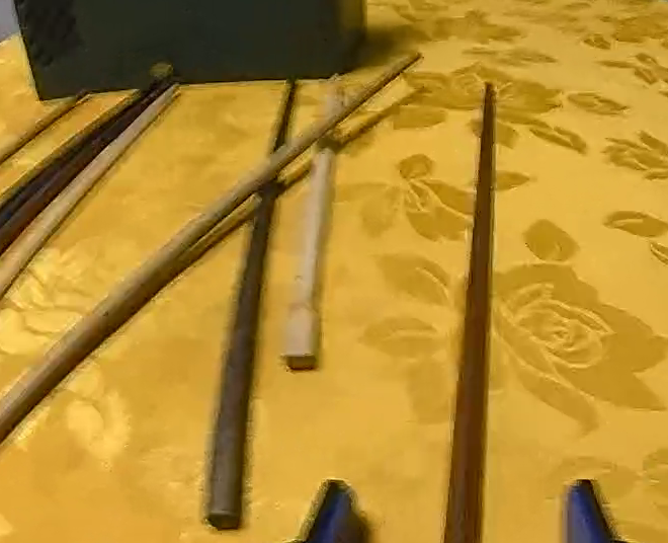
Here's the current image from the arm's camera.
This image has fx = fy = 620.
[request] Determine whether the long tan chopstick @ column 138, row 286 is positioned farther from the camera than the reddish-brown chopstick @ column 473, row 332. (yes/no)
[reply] yes
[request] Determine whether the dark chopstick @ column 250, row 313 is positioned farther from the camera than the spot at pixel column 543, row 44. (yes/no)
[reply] no
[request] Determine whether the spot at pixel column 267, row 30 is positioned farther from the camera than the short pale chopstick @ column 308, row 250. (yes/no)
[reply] yes
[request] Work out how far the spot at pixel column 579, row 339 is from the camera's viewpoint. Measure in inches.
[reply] 6.3 inches
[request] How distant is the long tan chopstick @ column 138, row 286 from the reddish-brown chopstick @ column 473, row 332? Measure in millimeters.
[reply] 103 millimeters
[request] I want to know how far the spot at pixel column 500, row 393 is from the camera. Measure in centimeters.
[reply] 14.8 centimeters
